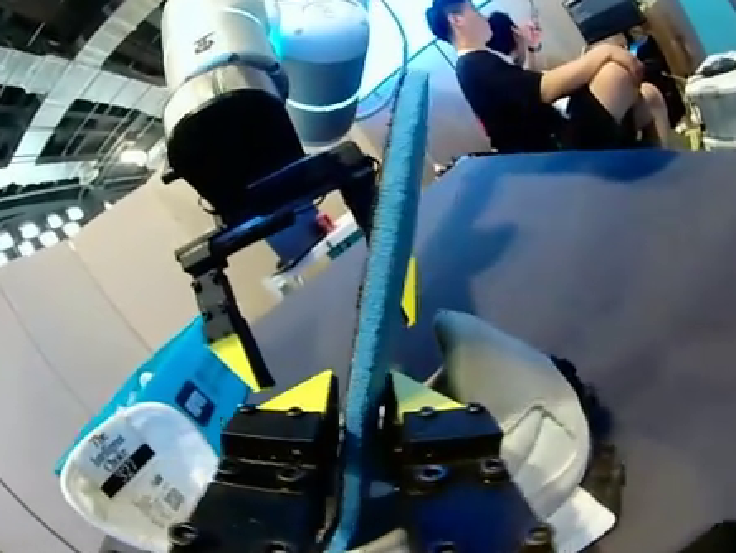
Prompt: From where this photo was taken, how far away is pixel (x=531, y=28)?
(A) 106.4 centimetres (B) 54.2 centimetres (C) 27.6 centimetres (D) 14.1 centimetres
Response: A

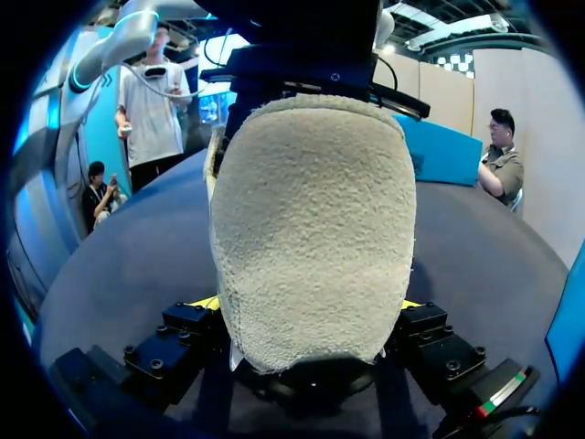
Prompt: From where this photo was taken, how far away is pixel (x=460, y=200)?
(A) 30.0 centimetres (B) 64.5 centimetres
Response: A

